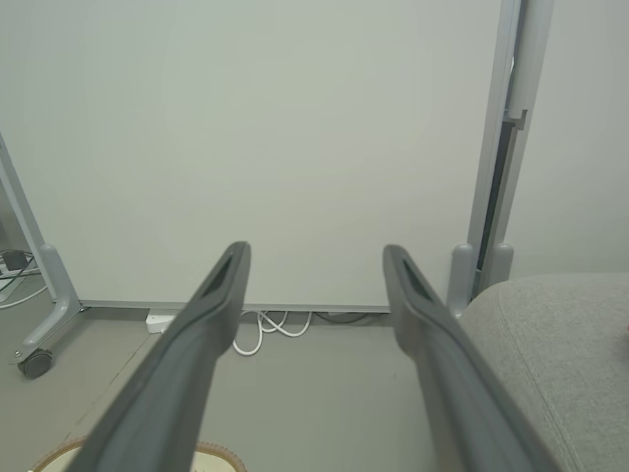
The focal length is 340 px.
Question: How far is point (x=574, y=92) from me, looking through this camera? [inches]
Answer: approximately 21.4 in

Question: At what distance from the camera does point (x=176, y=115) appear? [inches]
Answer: approximately 24.8 in

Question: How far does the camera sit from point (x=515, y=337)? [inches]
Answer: approximately 13.0 in

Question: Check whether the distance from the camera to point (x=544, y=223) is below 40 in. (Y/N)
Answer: Y

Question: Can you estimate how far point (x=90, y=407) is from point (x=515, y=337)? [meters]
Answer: approximately 0.778 m

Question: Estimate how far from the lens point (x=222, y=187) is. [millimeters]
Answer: approximately 686 mm

